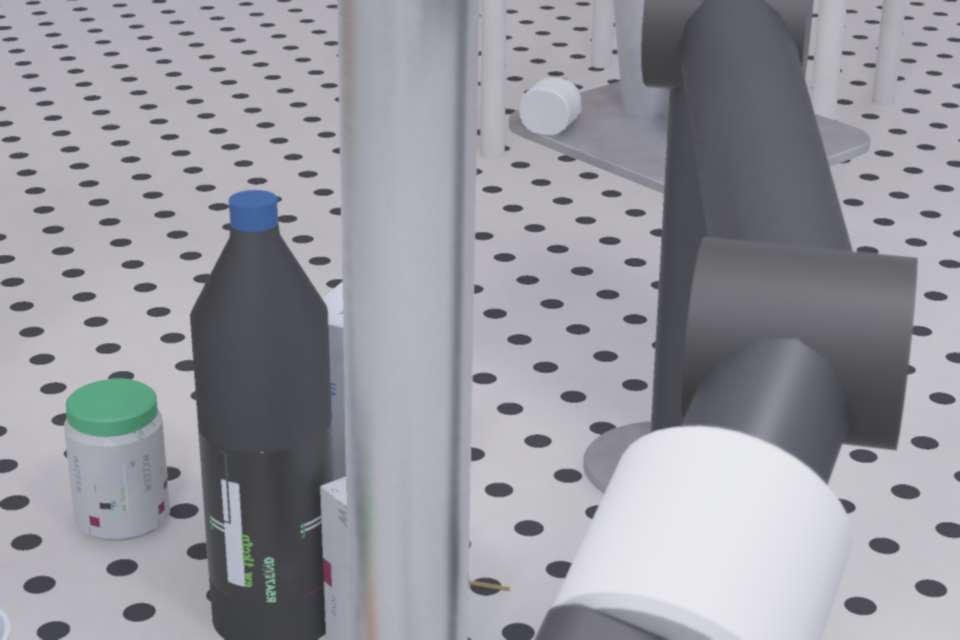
What depth would a depth sensor at the camera report for the jar at column 116, row 459? Round it.
Approximately 4 ft.
Relative to the camera, is the spot at pixel column 275, row 517 farther off than the spot at pixel column 49, row 55? (yes/no)
No.
From where this photo was taken, how far away is the bottle at column 263, row 430? Round it.
Approximately 4 ft.
